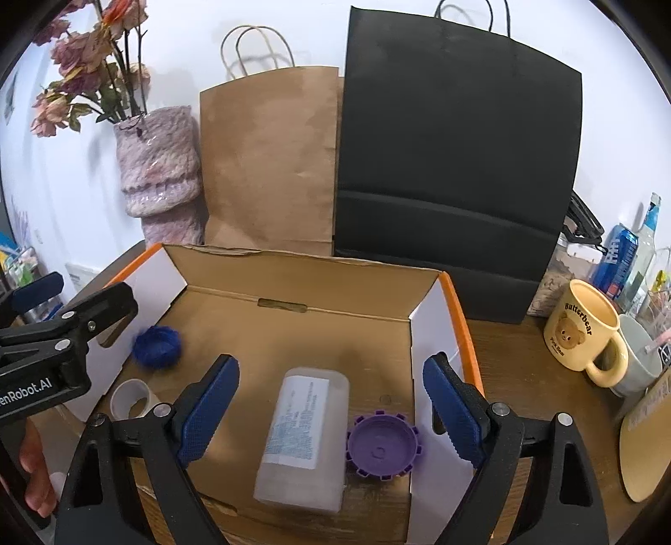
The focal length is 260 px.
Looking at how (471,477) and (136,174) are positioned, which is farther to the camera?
(136,174)

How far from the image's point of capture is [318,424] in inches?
4.56

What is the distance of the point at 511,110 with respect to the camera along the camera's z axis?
5.94 inches

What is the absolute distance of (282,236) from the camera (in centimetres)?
30.9

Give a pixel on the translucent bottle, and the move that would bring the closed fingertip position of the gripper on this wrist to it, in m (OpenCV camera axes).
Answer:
(304,440), offset (-0.014, 0.039, -0.022)

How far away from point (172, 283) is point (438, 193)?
0.31 m

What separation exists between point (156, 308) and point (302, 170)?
0.23 m

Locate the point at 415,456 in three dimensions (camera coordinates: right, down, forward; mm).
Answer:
(60, 123, 147)

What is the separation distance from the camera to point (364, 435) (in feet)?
0.51

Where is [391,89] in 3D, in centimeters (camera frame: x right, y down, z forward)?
(5.3, -17.1, 17.3)

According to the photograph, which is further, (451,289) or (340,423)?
(451,289)

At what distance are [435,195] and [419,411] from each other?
0.19m

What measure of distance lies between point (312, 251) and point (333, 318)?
90 millimetres

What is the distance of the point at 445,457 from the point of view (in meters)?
0.12

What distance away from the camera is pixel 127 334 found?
20.2 cm

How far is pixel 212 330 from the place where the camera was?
248 mm

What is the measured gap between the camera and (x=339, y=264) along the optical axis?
242 millimetres

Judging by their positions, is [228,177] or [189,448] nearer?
[189,448]
